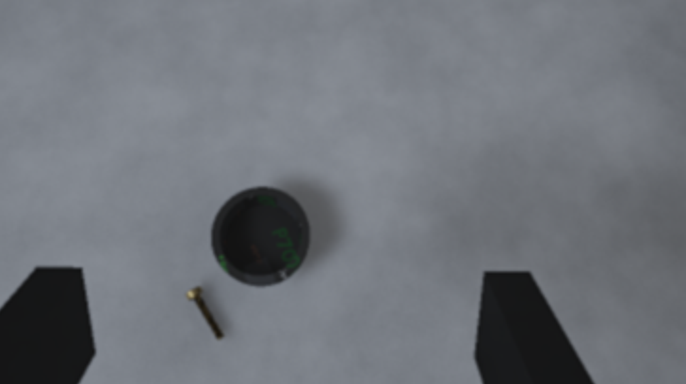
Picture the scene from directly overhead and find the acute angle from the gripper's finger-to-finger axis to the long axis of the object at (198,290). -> 55 degrees.
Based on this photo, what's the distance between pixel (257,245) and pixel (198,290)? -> 3.2 cm.
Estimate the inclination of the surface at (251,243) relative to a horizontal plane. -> 0 degrees.
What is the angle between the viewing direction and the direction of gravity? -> 15 degrees.
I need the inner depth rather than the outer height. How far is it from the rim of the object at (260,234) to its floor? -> 1.5 cm.
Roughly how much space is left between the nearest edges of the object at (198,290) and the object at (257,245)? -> 1.4 cm.
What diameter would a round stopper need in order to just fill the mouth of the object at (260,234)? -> 3.6 cm.
